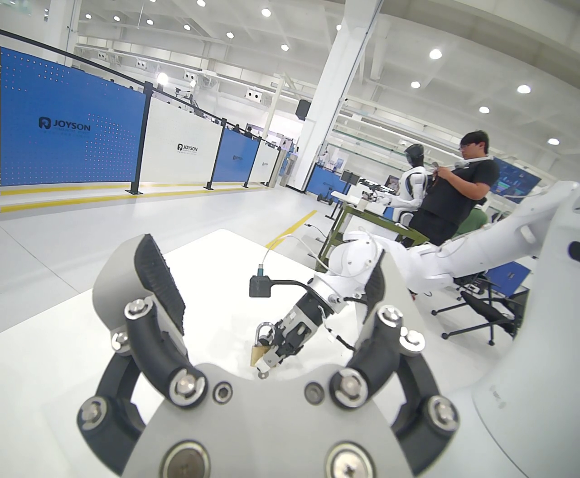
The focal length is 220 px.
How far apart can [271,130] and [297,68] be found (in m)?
1.599

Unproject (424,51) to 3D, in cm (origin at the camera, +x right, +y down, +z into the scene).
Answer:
(274.7, -345.7, 363.2)

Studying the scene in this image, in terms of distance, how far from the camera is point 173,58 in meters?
5.404

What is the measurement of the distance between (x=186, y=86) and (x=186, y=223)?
17.353ft

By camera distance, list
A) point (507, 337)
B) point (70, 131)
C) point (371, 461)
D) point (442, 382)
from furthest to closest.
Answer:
point (507, 337) > point (70, 131) > point (442, 382) > point (371, 461)

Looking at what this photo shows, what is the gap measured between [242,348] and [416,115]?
643.2cm

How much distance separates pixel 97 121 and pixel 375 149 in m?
5.850

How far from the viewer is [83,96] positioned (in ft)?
5.172

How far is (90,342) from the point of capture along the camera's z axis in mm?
332

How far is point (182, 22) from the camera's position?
4982mm

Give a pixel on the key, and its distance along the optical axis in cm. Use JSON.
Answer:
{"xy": [262, 374], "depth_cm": 37.4}

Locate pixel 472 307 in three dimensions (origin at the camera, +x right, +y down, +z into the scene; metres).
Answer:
(1.923, 0.641, 1.987)

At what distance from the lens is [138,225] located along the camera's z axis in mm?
1898

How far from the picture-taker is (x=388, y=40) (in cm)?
371.7

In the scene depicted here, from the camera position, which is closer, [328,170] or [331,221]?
[331,221]

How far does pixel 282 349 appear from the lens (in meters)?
0.338

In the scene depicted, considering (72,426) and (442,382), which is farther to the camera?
(442,382)

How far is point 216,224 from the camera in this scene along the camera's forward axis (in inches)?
99.76
